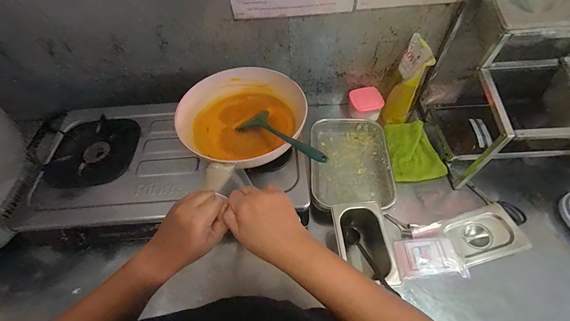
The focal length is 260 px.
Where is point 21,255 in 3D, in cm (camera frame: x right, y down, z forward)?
(-65.4, 23.7, 65.1)

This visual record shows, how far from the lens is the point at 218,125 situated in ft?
2.197

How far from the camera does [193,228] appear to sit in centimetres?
32.1

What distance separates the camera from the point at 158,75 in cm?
80.2

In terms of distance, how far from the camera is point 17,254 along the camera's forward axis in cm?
64.6

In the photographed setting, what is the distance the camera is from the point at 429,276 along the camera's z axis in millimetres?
573

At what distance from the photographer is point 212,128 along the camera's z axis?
0.664 m

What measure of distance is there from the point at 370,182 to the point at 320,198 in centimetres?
15.0

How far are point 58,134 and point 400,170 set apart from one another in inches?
37.47

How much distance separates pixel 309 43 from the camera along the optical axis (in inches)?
28.53

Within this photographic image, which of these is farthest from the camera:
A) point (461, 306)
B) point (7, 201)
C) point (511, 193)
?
point (511, 193)

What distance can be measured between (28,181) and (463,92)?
1230mm

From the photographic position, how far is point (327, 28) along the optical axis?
69.2 centimetres

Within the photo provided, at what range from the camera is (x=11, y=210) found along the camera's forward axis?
637mm

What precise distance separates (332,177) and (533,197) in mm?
540

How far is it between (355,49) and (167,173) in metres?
0.605

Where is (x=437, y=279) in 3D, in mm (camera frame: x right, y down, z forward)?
(335, 261, 577)

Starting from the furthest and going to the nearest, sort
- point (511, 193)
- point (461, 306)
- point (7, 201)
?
point (511, 193)
point (7, 201)
point (461, 306)

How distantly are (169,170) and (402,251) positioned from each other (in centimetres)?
59.2

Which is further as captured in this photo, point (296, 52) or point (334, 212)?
point (296, 52)

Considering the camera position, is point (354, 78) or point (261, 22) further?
point (354, 78)

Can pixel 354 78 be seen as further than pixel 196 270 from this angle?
Yes

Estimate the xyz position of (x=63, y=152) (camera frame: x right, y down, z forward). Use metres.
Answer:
(-0.592, -0.022, 0.700)
